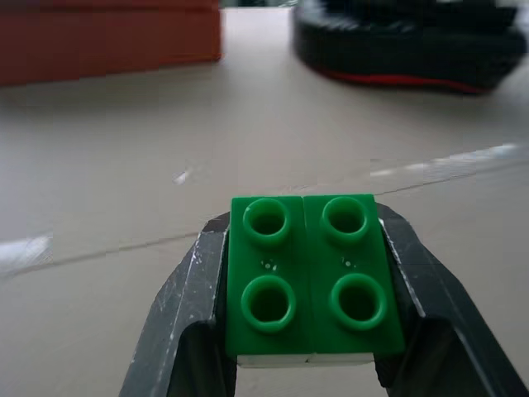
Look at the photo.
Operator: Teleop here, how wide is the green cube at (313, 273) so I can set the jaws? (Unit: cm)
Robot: 3.3 cm.
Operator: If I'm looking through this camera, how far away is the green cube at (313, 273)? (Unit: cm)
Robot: 6.6 cm.
